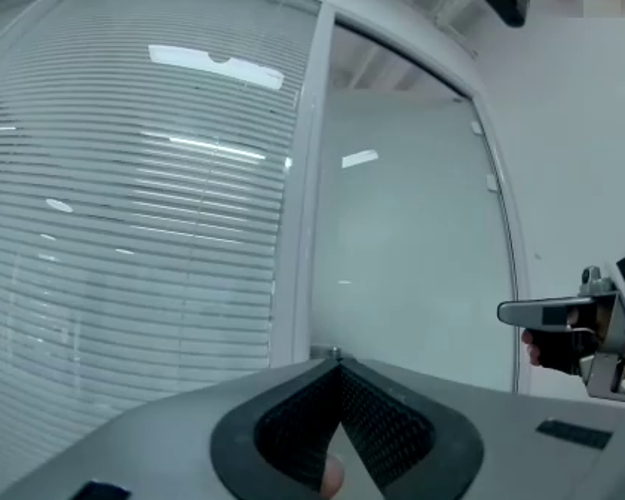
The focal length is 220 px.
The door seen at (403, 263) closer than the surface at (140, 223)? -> no
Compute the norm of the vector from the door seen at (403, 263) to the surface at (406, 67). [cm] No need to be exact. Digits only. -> 96
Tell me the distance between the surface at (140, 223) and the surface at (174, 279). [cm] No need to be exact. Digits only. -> 12
